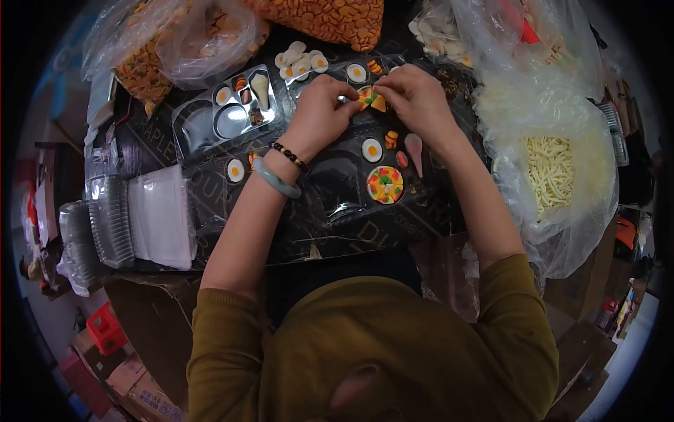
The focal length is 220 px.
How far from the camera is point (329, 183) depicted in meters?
0.33

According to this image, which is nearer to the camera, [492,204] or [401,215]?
[492,204]

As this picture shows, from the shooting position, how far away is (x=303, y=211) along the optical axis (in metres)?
0.33

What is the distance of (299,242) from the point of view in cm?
33.8

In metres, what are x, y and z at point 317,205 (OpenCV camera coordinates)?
(-0.036, -0.013, 0.328)

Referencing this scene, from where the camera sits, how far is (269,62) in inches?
11.38

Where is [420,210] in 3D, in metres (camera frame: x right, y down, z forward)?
(0.130, -0.006, 0.338)

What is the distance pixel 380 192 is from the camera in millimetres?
313

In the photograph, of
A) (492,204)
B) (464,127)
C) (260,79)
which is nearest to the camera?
(492,204)

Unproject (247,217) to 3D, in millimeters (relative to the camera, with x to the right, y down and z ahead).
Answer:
(-100, 4, 216)

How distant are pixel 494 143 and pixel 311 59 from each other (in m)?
0.35

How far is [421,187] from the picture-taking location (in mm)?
326

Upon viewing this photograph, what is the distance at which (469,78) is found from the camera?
0.29 meters

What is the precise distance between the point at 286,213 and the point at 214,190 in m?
0.14

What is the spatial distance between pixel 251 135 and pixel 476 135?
1.292 ft

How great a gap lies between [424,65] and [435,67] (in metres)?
0.02

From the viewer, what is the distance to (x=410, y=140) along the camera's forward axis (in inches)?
12.02

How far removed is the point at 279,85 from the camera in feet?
0.99

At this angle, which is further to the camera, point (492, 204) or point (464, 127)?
point (464, 127)

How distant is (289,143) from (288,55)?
190mm

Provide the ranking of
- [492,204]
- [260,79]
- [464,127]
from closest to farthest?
[492,204] < [260,79] < [464,127]

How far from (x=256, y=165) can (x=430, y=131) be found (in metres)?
0.20
